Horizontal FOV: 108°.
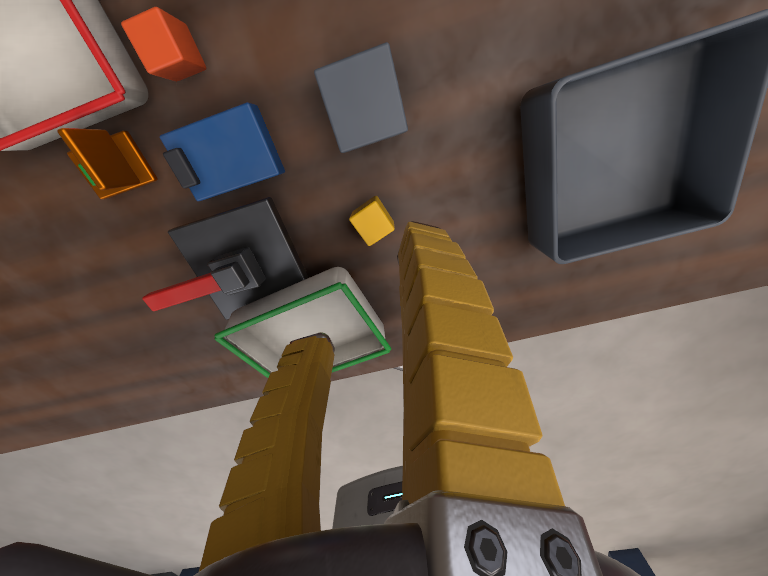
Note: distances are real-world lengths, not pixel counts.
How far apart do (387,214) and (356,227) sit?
0.03 metres

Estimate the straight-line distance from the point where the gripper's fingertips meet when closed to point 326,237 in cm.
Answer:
16.0

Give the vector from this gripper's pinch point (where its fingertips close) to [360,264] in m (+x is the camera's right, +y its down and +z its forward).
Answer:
(-0.029, -0.045, 0.144)

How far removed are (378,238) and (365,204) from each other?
31mm

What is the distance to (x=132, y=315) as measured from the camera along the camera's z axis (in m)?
0.31

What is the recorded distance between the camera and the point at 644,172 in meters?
0.24

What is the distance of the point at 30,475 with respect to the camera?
1.94 m

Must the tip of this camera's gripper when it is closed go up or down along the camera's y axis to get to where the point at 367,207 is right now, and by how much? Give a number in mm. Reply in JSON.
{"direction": "up", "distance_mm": 87}

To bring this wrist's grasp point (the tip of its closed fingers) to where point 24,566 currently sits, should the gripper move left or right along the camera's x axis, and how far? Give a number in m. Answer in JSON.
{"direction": "left", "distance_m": 0.034}

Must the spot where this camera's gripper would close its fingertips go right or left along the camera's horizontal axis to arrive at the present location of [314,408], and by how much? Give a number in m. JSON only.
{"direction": "left", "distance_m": 0.031}

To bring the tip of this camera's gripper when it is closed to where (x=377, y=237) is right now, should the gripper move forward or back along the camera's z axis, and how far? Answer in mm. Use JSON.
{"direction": "forward", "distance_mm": 102}

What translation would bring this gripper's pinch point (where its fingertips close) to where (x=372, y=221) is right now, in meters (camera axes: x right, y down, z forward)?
(-0.015, -0.077, 0.096)

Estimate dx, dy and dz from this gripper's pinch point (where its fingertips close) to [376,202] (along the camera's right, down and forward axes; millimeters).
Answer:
(-11, -91, 89)

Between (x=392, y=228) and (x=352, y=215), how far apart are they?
0.04m

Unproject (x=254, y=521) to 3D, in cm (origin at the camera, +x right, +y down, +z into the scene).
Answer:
(-3.3, 6.0, 7.2)

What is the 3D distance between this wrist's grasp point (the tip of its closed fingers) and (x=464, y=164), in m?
0.17

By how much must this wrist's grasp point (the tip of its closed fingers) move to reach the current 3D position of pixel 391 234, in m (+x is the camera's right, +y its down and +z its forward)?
(0.002, -0.072, 0.130)

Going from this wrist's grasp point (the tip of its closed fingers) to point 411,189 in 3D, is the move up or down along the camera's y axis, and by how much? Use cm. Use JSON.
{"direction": "up", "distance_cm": 10.9}

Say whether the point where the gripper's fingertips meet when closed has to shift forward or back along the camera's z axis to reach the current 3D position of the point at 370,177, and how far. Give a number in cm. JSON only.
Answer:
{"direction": "forward", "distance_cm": 10.6}

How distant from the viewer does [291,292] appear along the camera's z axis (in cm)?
25.5
